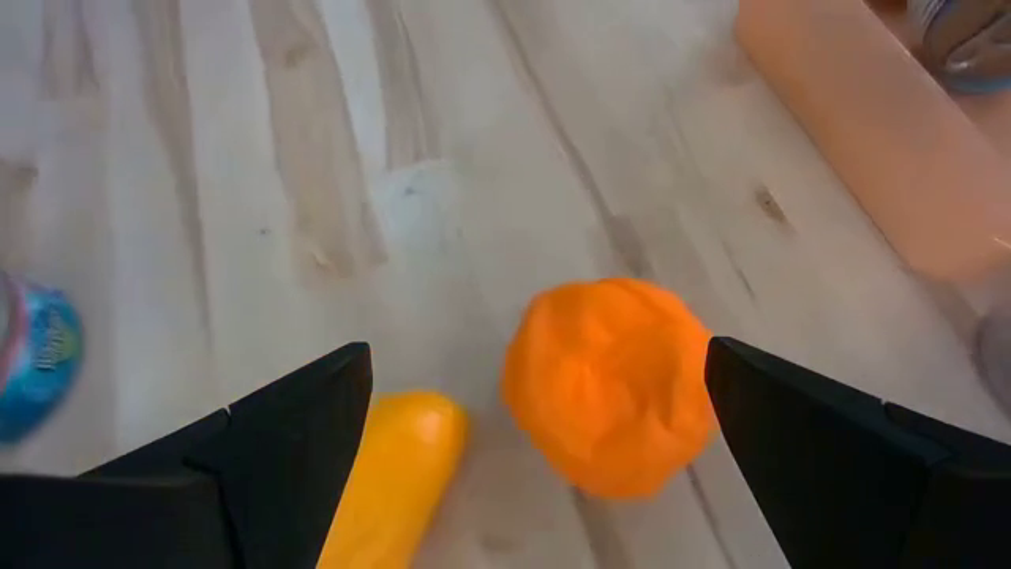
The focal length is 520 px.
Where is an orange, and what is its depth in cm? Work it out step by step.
Position in the image: (605, 395)
Edge pixels: (538, 295), (688, 463)
Size in the image = √((688 − 538)² + (463 − 295)²) = 225 px
Actual size ≈ 6.9 cm
Depth = focal length × actual size / size in the image = 520 × 6.9 / 225 = 15.9 cm
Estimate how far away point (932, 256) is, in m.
0.198
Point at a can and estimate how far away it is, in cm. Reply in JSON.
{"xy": [40, 321], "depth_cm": 21.9}
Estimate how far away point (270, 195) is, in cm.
26.1
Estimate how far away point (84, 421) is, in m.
0.225
